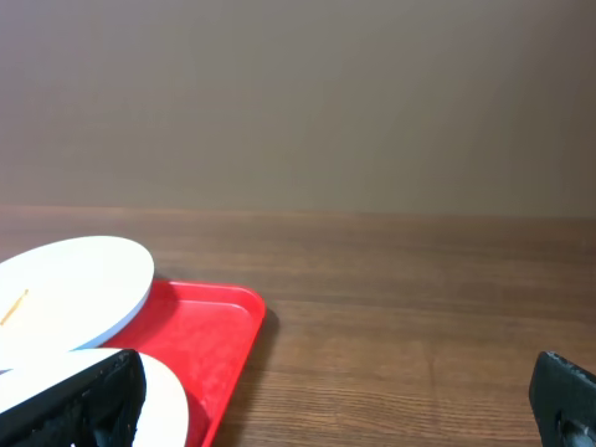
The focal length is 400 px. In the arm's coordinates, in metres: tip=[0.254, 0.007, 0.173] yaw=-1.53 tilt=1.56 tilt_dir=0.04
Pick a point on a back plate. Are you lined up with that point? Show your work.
Back plate: at (50, 298)
Spot straight below the gripper: below the picture
Gap right in the picture: about -0.296 m
Gap up in the picture: about 0.261 m
Picture right, in the arm's axes = (cos(yaw), sin(yaw)) = (cos(-1.53), sin(-1.53)) = (0.041, -0.999)
Picture up, in the arm's axes = (-sin(yaw), cos(yaw)) = (0.999, 0.041)
Move = gap right * picture right + gap up * picture up = -0.296 * (0.041, -0.999) + 0.261 * (0.999, 0.041) = (0.249, 0.306) m
Goal = tip + move = (0.254, 0.007) + (0.249, 0.306) = (0.503, 0.313) m
Distance to move = sqrt(0.249^2 + 0.306^2) = 0.395 m
Lined up (within 0.02 m)? 0.395 >= 0.02, so no
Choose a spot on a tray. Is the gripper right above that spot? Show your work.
Tray: at (211, 329)
Spot straight below the gripper: below the picture
Gap right in the picture: about -0.120 m
Gap up in the picture: about 0.227 m
Picture right, in the arm's axes = (cos(yaw), sin(yaw)) = (cos(-1.53), sin(-1.53)) = (0.041, -0.999)
Picture up, in the arm's axes = (-sin(yaw), cos(yaw)) = (0.999, 0.041)
Move = gap right * picture right + gap up * picture up = -0.120 * (0.041, -0.999) + 0.227 * (0.999, 0.041) = (0.222, 0.129) m
Goal = tip + move = (0.254, 0.007) + (0.222, 0.129) = (0.476, 0.136) m
Distance to move = sqrt(0.222^2 + 0.129^2) = 0.257 m
Lined up (within 0.02 m)? 0.257 >= 0.02, so no
